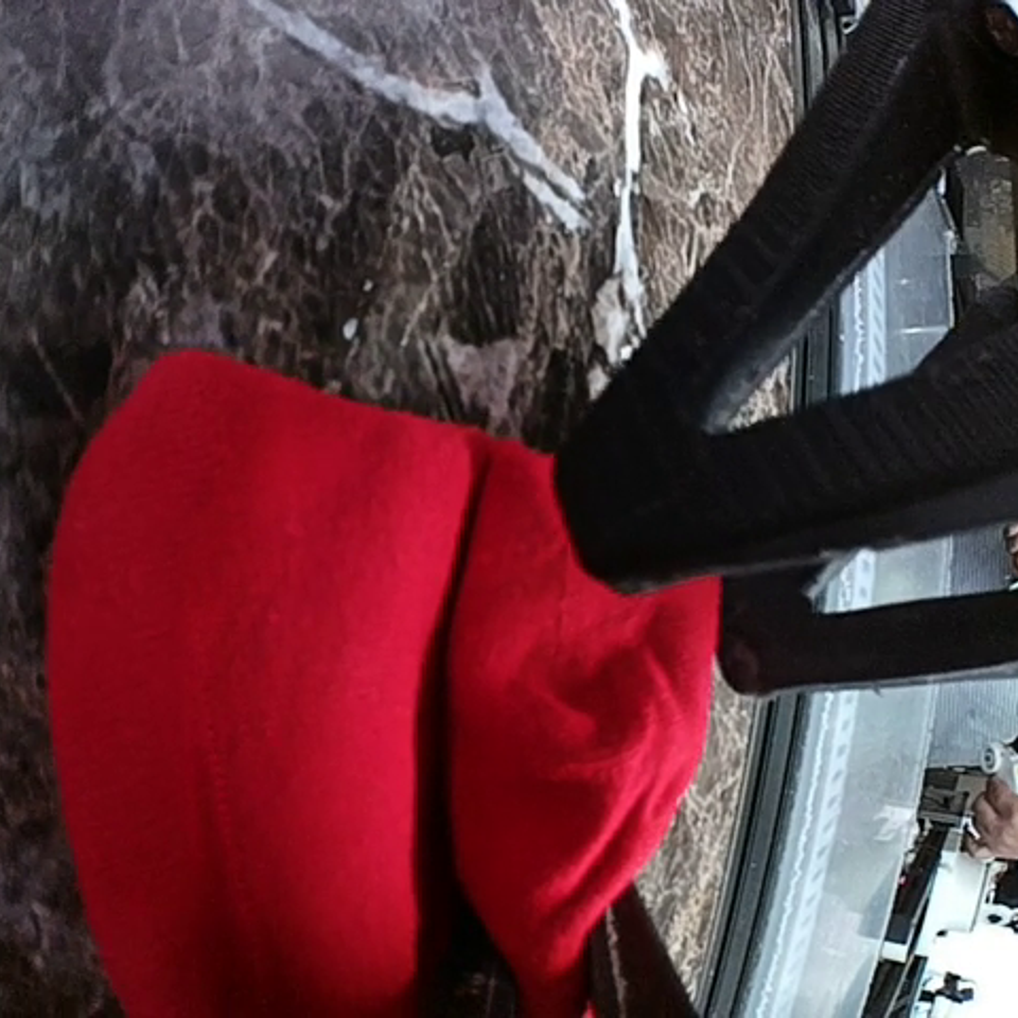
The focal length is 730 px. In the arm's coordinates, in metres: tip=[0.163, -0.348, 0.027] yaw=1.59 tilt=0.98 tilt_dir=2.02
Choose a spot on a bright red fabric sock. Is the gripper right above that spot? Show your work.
Bright red fabric sock: at (353, 700)
Going straight down, the gripper lands at: (474, 862)
Error right in the image: about -0.026 m
Error up in the image: about 0.035 m
Image right, in the arm's axes = (cos(yaw), sin(yaw)) = (cos(1.59), sin(1.59)) = (-0.019, 1.000)
Image up, in the arm's axes = (-sin(yaw), cos(yaw)) = (-1.000, -0.019)
Move = error right * image right + error up * image up = -0.026 * (-0.019, 1.000) + 0.035 * (-1.000, -0.019) = (-0.035, -0.027) m
New position = tip + move = (0.163, -0.348) + (-0.035, -0.027) = (0.128, -0.375) m
Length of the move = sqrt((-0.035)^2 + (-0.027)^2) = 0.044 m
Lined up (within 0.02 m)? 0.044 >= 0.02, so no
